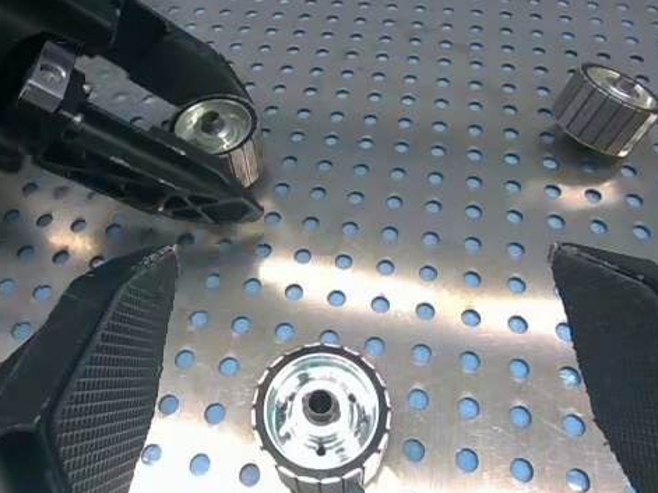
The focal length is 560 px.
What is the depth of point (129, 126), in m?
0.176
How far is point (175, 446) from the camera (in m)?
0.171
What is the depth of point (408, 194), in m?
0.232
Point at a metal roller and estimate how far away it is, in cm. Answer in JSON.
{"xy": [605, 109], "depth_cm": 22.1}
